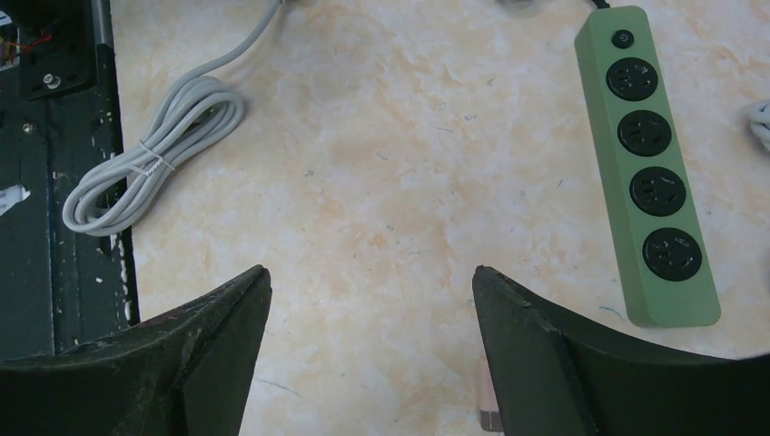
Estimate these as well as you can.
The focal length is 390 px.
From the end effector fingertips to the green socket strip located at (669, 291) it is 224 mm.
